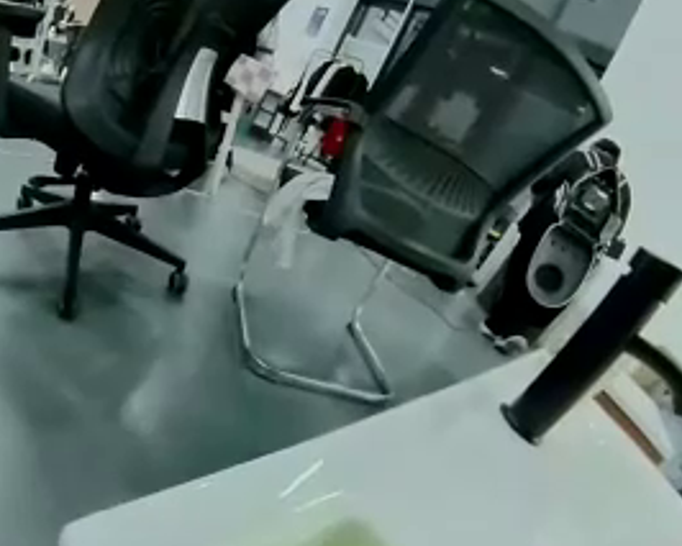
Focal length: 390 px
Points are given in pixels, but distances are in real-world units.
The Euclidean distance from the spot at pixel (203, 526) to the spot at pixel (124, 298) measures 99.7 centimetres.
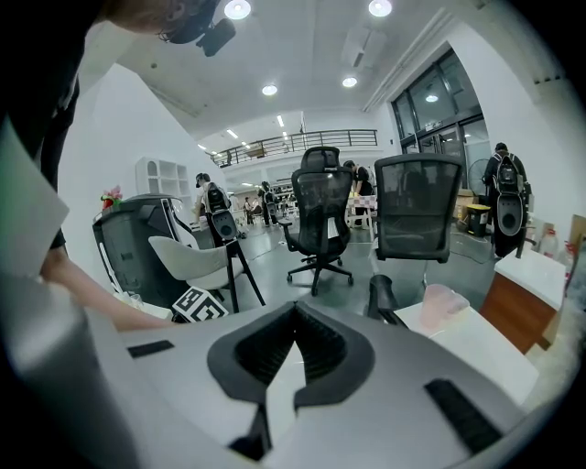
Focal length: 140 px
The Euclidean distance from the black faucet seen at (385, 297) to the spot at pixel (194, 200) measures 331.8 centimetres.
